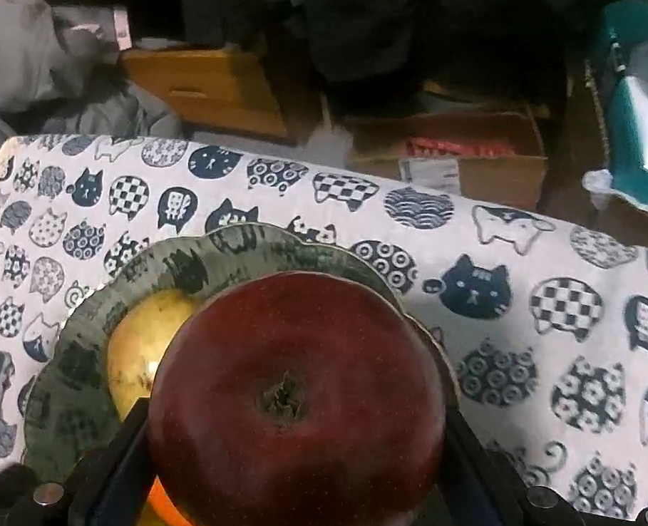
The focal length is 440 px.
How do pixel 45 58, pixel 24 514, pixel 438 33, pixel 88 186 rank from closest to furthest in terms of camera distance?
pixel 24 514, pixel 88 186, pixel 438 33, pixel 45 58

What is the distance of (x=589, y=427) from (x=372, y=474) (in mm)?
150

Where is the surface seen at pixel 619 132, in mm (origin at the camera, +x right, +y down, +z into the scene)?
(250, -114, 300)

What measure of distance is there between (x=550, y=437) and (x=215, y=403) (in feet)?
0.537

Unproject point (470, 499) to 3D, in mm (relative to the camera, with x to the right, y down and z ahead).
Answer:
(32, 49, 80)

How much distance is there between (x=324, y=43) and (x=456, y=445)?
0.380 metres

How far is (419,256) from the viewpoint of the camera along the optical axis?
0.240 meters

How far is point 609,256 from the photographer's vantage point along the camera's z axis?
0.670 ft

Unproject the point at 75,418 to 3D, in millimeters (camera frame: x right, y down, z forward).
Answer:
(-161, 99, 241)

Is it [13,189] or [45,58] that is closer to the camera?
[13,189]

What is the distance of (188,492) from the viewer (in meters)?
0.080

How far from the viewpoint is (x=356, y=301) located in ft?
0.318

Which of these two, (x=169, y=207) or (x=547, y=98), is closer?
(x=169, y=207)

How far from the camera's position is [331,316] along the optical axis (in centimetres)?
9.2

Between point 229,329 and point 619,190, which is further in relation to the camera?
point 619,190

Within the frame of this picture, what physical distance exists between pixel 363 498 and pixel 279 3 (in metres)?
0.465

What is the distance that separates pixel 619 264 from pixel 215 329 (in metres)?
0.214

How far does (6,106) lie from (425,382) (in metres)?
0.732

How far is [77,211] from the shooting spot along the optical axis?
0.325 meters

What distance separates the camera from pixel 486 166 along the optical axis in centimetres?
52.7

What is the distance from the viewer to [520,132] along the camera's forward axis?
21.76 inches

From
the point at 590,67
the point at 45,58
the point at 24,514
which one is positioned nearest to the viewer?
the point at 24,514

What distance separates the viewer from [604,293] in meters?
0.197
